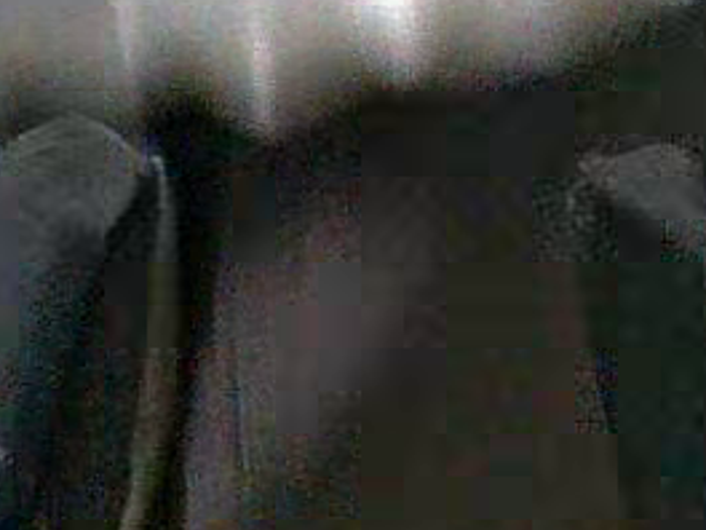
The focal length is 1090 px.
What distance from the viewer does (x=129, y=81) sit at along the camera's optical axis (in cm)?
18.6

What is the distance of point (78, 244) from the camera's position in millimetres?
75

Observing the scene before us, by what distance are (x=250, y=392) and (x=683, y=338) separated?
17.2 cm

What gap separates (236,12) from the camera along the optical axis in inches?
6.74

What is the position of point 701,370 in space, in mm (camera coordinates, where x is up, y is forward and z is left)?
(-7, 78, -24)

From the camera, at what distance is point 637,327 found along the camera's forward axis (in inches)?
3.59

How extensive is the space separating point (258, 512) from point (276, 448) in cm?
2.4

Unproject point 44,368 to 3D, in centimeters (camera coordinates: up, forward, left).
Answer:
(-0.6, 6.6, 1.9)

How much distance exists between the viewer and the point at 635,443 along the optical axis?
0.094 m

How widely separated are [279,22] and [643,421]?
10.0cm

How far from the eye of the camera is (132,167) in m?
0.090

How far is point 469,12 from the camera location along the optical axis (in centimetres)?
17.1

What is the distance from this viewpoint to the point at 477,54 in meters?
0.178

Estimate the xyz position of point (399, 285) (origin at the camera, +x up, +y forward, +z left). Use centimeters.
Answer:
(-0.4, 22.5, -0.9)

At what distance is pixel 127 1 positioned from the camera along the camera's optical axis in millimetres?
171
